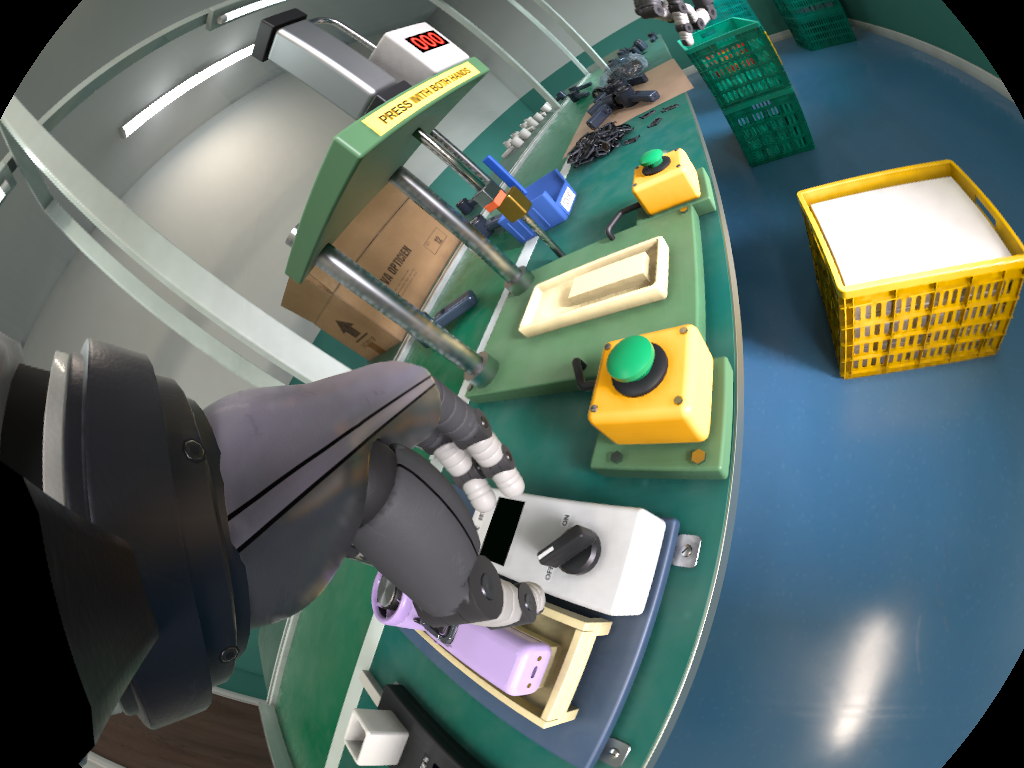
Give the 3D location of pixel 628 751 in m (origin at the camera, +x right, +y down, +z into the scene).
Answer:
(0.073, 0.229, 0.120)

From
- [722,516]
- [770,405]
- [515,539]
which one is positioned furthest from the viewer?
[770,405]

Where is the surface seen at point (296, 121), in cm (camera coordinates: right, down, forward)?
(-170.5, -207.7, 181.3)

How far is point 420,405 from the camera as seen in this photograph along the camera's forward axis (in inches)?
4.06

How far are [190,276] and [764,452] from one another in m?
1.210

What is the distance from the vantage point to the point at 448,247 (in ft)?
3.623

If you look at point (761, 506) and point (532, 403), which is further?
point (761, 506)

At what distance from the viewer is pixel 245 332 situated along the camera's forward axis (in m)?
0.297

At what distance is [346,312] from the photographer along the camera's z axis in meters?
0.886

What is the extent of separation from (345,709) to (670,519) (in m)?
0.518

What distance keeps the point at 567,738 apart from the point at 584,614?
0.096 metres

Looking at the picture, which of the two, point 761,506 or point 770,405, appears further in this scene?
point 770,405

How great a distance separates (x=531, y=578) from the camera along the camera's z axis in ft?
0.657

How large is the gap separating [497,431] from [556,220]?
16.55 inches

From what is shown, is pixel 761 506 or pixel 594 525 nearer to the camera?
pixel 594 525

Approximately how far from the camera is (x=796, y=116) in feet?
3.266

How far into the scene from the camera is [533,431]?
14.09 inches

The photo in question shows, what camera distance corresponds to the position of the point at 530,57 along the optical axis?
3102 mm

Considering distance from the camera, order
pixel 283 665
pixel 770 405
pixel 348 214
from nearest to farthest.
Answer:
pixel 348 214 < pixel 283 665 < pixel 770 405

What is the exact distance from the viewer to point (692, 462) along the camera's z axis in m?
0.197

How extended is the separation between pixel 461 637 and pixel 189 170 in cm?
290.1

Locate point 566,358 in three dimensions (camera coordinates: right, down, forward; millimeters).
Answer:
(55, -26, 346)

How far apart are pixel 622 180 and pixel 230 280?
220.2 centimetres
